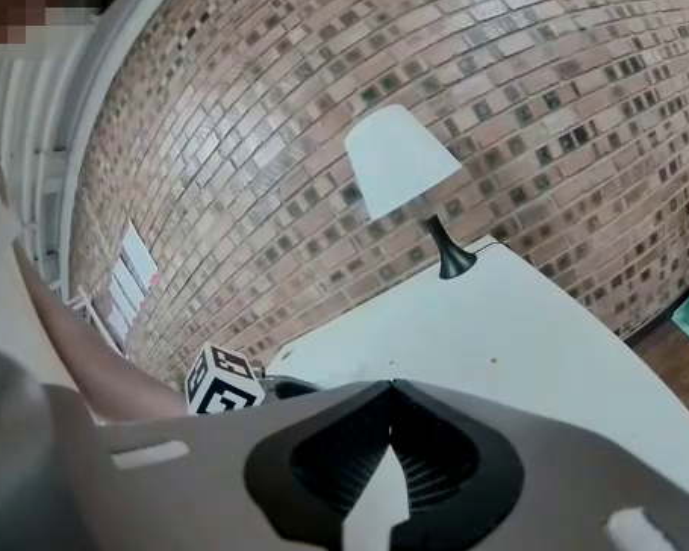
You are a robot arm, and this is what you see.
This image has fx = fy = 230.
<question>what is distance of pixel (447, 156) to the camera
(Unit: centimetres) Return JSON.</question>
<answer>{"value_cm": 35}</answer>
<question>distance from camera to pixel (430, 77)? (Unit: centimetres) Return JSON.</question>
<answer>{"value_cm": 43}</answer>
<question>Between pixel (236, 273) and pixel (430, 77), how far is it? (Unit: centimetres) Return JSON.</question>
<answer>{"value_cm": 86}</answer>
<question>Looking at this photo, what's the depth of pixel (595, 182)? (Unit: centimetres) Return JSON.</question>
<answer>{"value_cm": 36}</answer>
